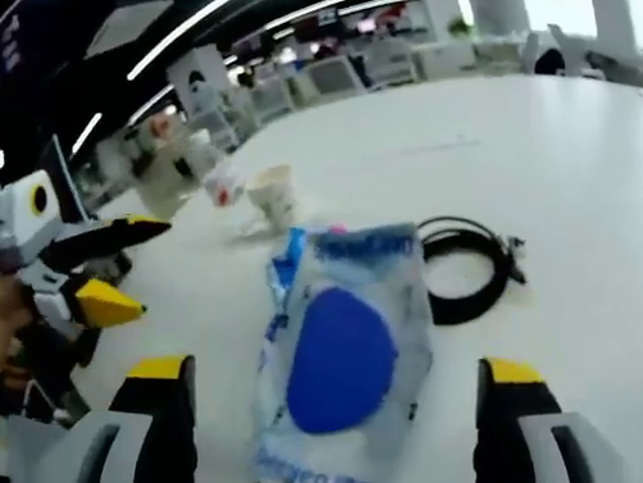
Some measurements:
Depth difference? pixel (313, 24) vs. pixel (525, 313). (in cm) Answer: 230.8
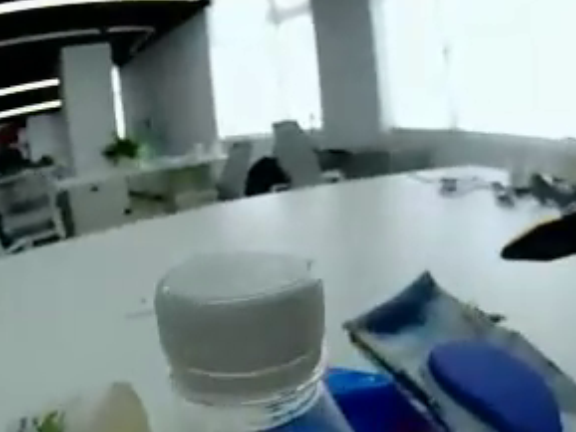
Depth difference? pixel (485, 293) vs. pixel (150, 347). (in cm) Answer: 8.5
